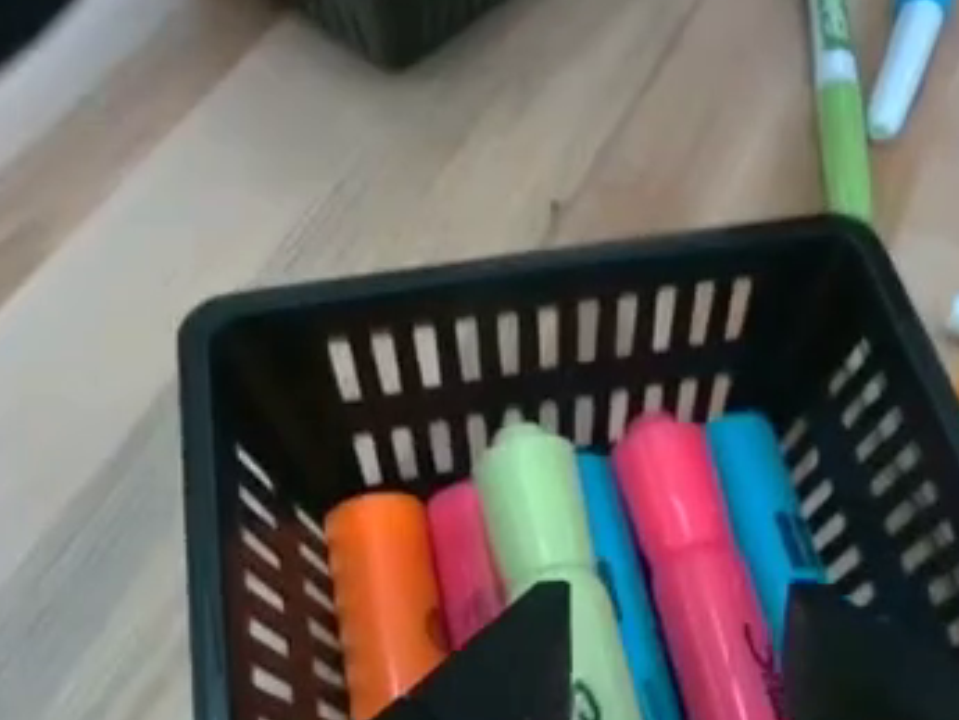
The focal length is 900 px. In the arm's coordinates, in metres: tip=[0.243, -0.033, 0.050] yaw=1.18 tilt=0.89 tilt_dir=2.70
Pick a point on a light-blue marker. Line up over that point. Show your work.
Light-blue marker: pixel (610, 532)
Where the gripper would land: (652, 709)
Offset right in the picture ≈ -0.007 m
Offset up in the picture ≈ 0.030 m
Picture right, in the arm's axes = (cos(yaw), sin(yaw)) = (cos(1.18), sin(1.18)) = (0.381, 0.925)
Picture up, in the arm's axes = (-sin(yaw), cos(yaw)) = (-0.925, 0.381)
Move = offset right × picture right + offset up × picture up = -0.007 × (0.381, 0.925) + 0.030 × (-0.925, 0.381) = (-0.030, 0.005) m
New position = tip + move = (0.243, -0.033) + (-0.030, 0.005) = (0.213, -0.028) m
Length of the move = √((-0.030)² + 0.005²) = 0.030 m
Lined up before the move (within 0.02 m)? 0.030 ≥ 0.02, so no
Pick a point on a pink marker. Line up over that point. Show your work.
Pink marker: pixel (715, 624)
Where the gripper would land: (652, 709)
Offset right in the picture ≈ 0.010 m
Offset up in the picture ≈ 0.013 m
Picture right, in the arm's axes = (cos(yaw), sin(yaw)) = (cos(1.18), sin(1.18)) = (0.381, 0.925)
Picture up, in the arm's axes = (-sin(yaw), cos(yaw)) = (-0.925, 0.381)
Move = offset right × picture right + offset up × picture up = 0.010 × (0.381, 0.925) + 0.013 × (-0.925, 0.381) = (-0.008, 0.014) m
New position = tip + move = (0.243, -0.033) + (-0.008, 0.014) = (0.235, -0.019) m
Length of the move = √((-0.008)² + 0.014²) = 0.016 m
Lined up before the move (within 0.02 m)? 0.016 < 0.02, so yes
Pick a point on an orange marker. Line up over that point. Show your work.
Orange marker: pixel (376, 526)
Where the gripper would land: (652, 709)
Offset right in the picture ≈ -0.047 m
Offset up in the picture ≈ 0.032 m
Picture right, in the arm's axes = (cos(yaw), sin(yaw)) = (cos(1.18), sin(1.18)) = (0.381, 0.925)
Picture up, in the arm's axes = (-sin(yaw), cos(yaw)) = (-0.925, 0.381)
Move = offset right × picture right + offset up × picture up = -0.047 × (0.381, 0.925) + 0.032 × (-0.925, 0.381) = (-0.048, -0.031) m
New position = tip + move = (0.243, -0.033) + (-0.048, -0.031) = (0.195, -0.064) m
Length of the move = √((-0.048)² + (-0.031)²) = 0.057 m
Lined up before the move (within 0.02 m)? 0.057 ≥ 0.02, so no
